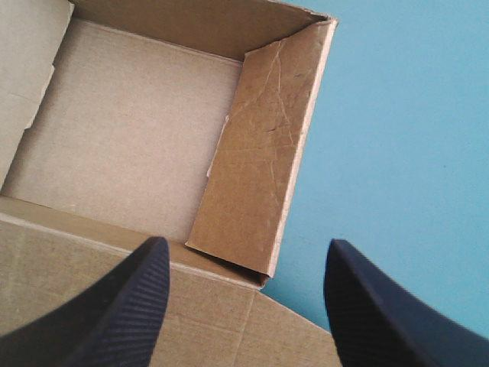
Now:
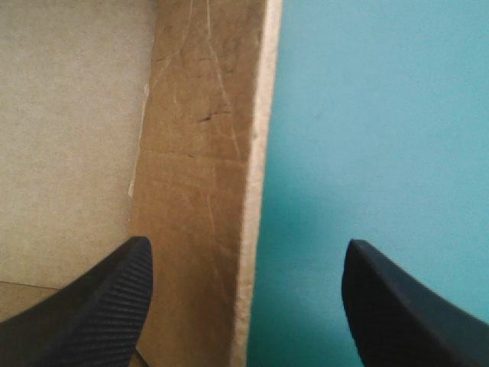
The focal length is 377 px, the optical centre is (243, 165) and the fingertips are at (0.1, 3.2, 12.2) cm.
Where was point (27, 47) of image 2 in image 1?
[154, 84]
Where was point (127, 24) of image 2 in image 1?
[216, 82]
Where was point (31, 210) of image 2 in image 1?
[136, 181]
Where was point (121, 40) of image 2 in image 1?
[211, 90]
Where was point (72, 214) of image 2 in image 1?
[162, 187]
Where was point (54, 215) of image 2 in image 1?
[150, 185]
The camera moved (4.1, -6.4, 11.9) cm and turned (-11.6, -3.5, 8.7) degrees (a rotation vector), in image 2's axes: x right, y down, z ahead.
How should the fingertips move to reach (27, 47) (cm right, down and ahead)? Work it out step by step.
Match in image 1: (154, 84)
Lens distortion: small
Without the rotation = (154, 84) rotated by (11.6, 3.5, -8.7) degrees = (155, 15)
Parallax in x = 155 − 27 = 128 px
Pixels from centre = 155 − 243 = -88 px
Depth = (focal length × move right − pixels from centre × move ahead) / parallax = (377 × 4.1 − (-88) × 11.9) / 128 = (1545.7 − (-1047.2)) / 128 = 2592.9 / 128 = 20.3 cm
Right of the camera = (x − centre x) × depth / focal length = (27 − 243) × 20.3 / 377 = -11.6 cm
Down from the camera = (y − centre y) × depth / focal length = (47 − 165) × 20.3 / 377 = -6.4 cm
From the fingertips = (right, down, depth) − fingertips = (-11.6, -6.4, 20.3) − (0.1, 3.2, 12.2) = (-11.7, -9.6, 8.1) cm
Is that point where the fingertips would close? no
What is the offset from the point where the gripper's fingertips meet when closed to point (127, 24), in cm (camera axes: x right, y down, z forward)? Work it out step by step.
Match in image 1: (216, 82)
Lens distortion: small
Without the rotation = (216, 82) rotated by (11.6, 3.5, -8.7) degrees = (219, 2)
Parallax in x = 219 − 127 = 92 px
Pixels from centre = 219 − 243 = -24 px
Depth = (focal length × move right − pixels from centre × move ahead) / parallax = (377 × 4.1 − (-24) × 11.9) / 92 = (1545.7 − (-285.6)) / 92 = 1831.3 / 92 = 19.9 cm
Right of the camera = (x − centre x) × depth / focal length = (127 − 243) × 19.9 / 377 = -6.1 cm
Down from the camera = (y − centre y) × depth / focal length = (24 − 165) × 19.9 / 377 = -7.4 cm
From the fingertips = (right, down, depth) − fingertips = (-6.1, -7.4, 19.9) − (0.1, 3.2, 12.2) = (-6.2, -10.6, 7.7) cm
Is that point where the fingertips would close? no
